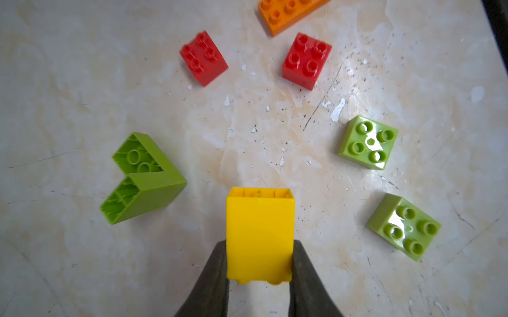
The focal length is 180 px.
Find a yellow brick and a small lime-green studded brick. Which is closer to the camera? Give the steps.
Yellow brick: at (260, 209), depth ≈ 8.0 cm
Small lime-green studded brick: at (406, 227), depth ≈ 13.0 cm
Compare the depths: 8.0 < 13.0
Closer: yellow brick
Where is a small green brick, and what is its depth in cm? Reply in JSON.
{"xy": [154, 182], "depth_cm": 13.5}
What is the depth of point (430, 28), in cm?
15.4
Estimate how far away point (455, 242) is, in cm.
14.1
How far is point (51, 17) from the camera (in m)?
0.22
